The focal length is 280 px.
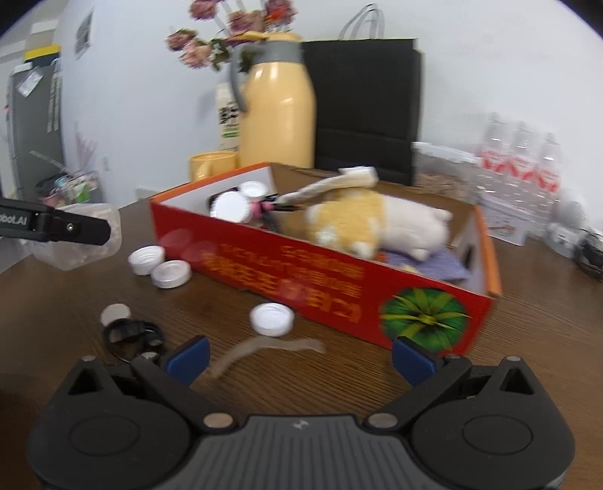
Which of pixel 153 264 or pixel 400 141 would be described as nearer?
pixel 153 264

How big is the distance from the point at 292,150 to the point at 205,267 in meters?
0.284

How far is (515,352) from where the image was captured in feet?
0.621

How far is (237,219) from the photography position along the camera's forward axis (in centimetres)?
27.2

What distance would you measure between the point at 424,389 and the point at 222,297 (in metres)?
0.207

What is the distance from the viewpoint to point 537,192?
1.262 ft

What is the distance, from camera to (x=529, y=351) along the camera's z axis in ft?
0.616

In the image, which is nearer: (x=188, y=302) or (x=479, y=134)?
(x=188, y=302)

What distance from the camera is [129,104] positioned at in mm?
954

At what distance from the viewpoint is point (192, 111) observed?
798 millimetres

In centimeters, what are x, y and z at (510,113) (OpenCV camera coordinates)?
(42.4, -32.3, 38.2)

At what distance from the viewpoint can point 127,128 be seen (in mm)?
1030

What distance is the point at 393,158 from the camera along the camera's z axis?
1.528 ft

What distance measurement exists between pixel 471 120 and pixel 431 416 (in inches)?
23.97

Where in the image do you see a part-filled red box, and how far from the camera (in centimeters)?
(339, 279), 18.7 centimeters

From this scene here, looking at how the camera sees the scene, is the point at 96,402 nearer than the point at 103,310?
Yes

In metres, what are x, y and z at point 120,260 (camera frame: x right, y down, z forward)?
(-0.228, -0.015, 0.299)

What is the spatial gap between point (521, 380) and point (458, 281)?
192 mm
